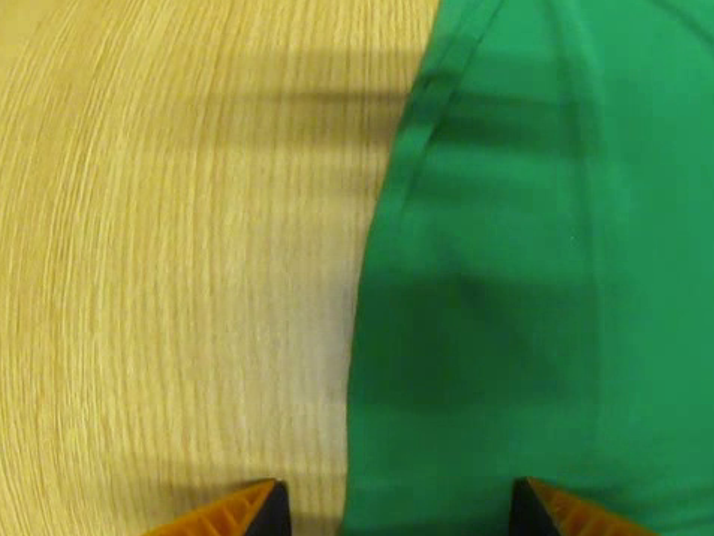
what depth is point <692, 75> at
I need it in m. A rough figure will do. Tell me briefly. Looking through the camera, point <692, 75> is about 0.14 meters away.
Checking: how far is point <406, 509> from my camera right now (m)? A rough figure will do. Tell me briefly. Measured from the camera, point <406, 509> is 0.12 meters away.
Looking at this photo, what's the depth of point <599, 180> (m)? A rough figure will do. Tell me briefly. Point <599, 180> appears at a camera distance of 0.14 meters.
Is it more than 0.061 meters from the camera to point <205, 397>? yes
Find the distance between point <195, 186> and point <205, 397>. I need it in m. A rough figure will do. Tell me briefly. The distance of point <195, 186> from point <205, 397> is about 0.07 meters.
